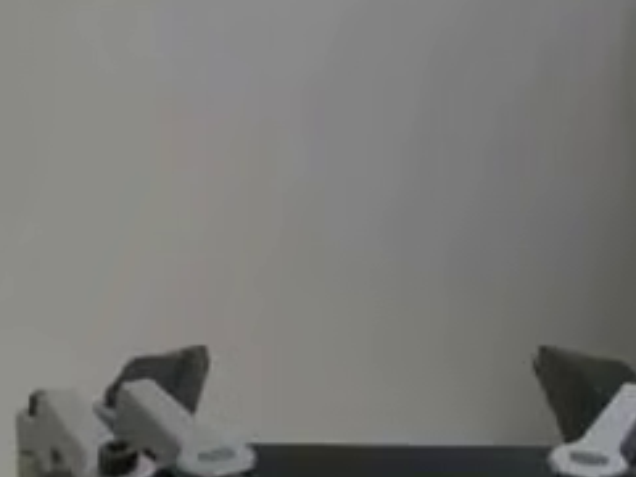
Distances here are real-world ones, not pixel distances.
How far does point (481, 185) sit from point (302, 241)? about 0.173 metres
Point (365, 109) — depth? about 0.747 metres
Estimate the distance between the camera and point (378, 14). about 0.754 metres
